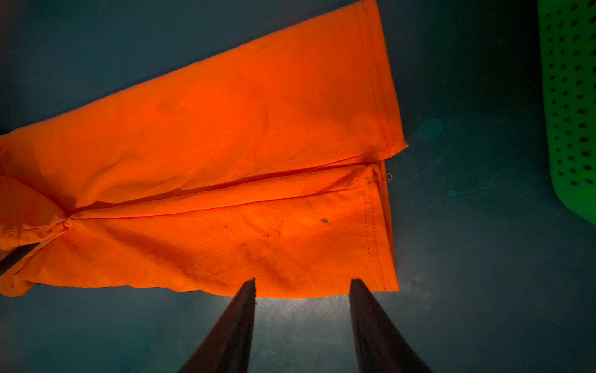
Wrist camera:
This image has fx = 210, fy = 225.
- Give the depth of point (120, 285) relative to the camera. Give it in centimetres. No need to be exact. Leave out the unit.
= 27
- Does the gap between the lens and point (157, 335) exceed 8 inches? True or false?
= True.
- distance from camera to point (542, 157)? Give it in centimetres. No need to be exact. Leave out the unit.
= 15
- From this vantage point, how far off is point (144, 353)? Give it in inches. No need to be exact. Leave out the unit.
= 11
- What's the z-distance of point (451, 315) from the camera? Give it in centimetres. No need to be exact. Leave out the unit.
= 18
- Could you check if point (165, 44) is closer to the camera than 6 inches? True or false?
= False.
